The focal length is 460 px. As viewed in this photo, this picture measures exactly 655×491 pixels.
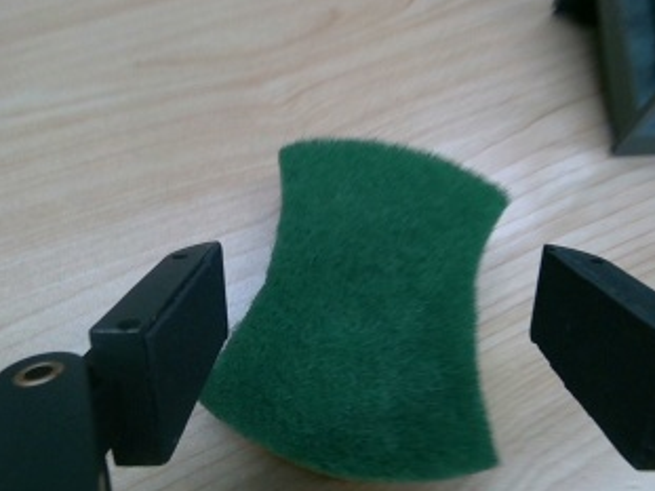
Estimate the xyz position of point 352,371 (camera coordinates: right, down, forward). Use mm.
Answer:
(7, 37, 133)

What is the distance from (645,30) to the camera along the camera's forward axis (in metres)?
0.18

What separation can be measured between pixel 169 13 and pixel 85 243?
126 millimetres

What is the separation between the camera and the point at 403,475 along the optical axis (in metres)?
0.12

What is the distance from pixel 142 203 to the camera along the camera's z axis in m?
0.17

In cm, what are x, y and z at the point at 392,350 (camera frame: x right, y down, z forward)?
(1.9, 3.0, 13.0)

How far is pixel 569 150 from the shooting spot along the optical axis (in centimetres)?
18.7

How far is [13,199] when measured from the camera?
17.1 centimetres

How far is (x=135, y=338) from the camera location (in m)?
0.07

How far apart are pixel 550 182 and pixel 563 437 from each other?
95 millimetres

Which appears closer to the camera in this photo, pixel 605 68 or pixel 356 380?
pixel 356 380

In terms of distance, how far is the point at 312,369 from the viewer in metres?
0.13

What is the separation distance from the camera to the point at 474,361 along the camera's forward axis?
0.14m

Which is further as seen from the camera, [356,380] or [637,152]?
[637,152]

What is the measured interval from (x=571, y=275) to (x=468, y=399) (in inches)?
2.00

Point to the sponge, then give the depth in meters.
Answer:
(371, 321), 0.139 meters

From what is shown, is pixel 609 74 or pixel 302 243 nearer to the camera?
pixel 302 243

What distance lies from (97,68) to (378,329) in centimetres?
16.9
